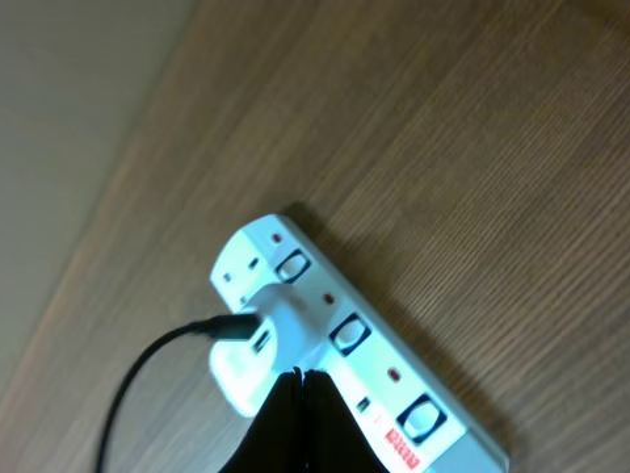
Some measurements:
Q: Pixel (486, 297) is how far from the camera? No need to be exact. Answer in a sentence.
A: Pixel (486, 297) sits 21 cm from the camera.
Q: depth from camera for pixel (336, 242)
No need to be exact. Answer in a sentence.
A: Measured from the camera, pixel (336, 242) is 27 cm away.
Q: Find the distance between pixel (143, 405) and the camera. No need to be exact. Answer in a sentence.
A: The camera depth at pixel (143, 405) is 36 cm.
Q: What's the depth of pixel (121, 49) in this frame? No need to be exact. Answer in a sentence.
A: The depth of pixel (121, 49) is 37 cm.
